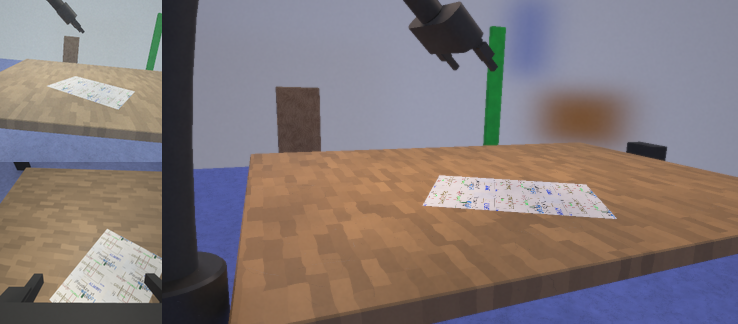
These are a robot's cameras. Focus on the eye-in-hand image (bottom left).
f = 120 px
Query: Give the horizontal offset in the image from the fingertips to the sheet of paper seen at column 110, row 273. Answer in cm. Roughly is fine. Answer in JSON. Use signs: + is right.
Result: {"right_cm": 7}
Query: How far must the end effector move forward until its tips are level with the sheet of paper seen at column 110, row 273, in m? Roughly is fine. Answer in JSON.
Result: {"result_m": 0.19}
